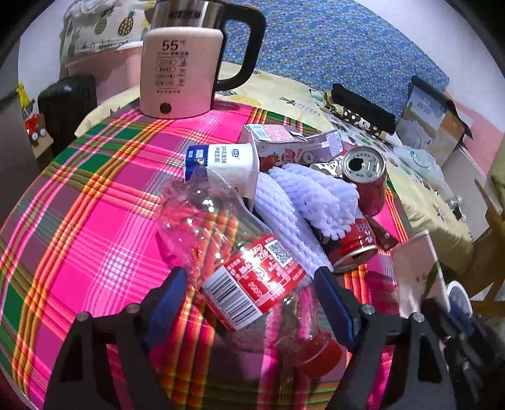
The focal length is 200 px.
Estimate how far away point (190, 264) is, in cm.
10.4
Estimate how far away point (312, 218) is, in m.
0.140
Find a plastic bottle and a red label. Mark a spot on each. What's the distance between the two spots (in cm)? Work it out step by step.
Plastic bottle: pixel (256, 289), depth ≈ 8.8 cm
Red label: pixel (262, 273), depth ≈ 9.1 cm
Gap across the image ≈ 0.8 cm
Depth gap = 9.1 - 8.8 = 0.3 cm
Straight-line distance = sqrt(gap across the image^2 + depth gap^2) = sqrt(0.8^2 + 0.3^2) = 0.9 cm
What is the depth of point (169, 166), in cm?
20.2
